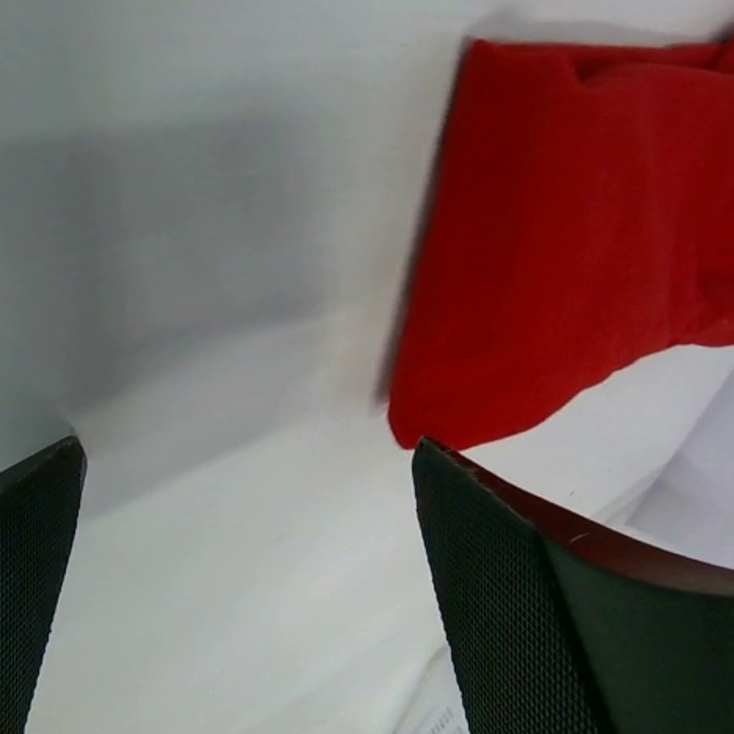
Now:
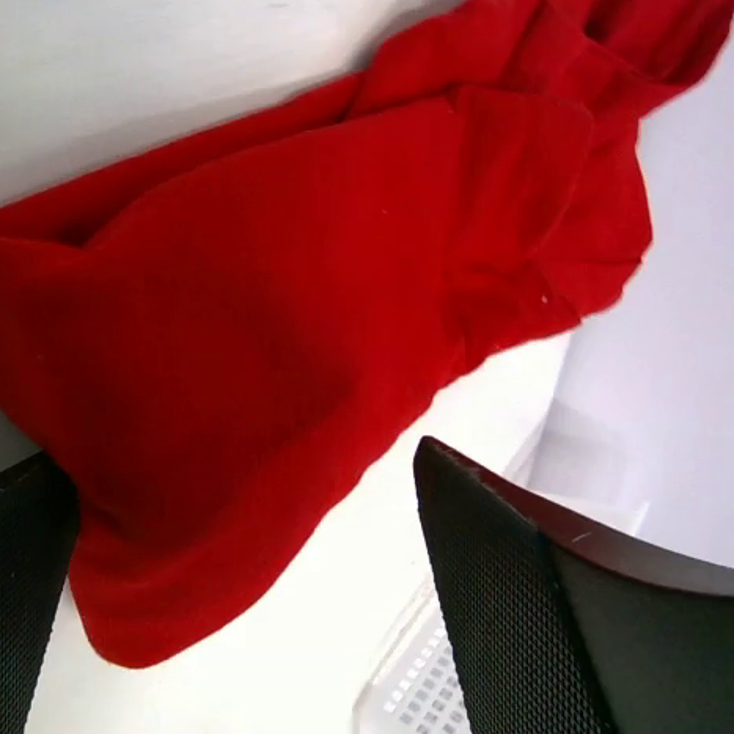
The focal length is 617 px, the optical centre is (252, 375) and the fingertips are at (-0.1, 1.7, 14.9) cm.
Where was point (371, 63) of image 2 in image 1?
[730, 37]
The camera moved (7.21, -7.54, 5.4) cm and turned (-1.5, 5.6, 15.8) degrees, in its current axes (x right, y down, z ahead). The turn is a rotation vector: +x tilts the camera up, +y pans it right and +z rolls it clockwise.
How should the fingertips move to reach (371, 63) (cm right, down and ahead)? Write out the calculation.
In image 1: (730, 37)
Lens distortion: small
Without the rotation = (730, 37) rotated by (1.5, -5.6, -15.8) degrees = (543, -68)
Disparity in x = 543 - 371 = 172 px
Pixels from centre = 543 - 252 = 291 px
Depth = (focal length * move right - pixels from centre * move ahead) / disparity = (617 * 7.21 - 291 * 5.4) / 172 = (4448.57 - 1571.4) / 172 = 2877.17 / 172 = 16.7 cm
Right of the camera = (x - centre x) * depth / focal length = (371 - 252) * 16.7 / 617 = 3.2 cm
Down from the camera = (y - centre y) * depth / focal length = (63 - 375) * 16.7 / 617 = -8.4 cm
Offset = (right, down, depth) - fingertips = (3.2, -8.4, 16.7) - (-0.1, 1.7, 14.9) = (3.3, -10.1, 1.8) cm
Between the fingers? no
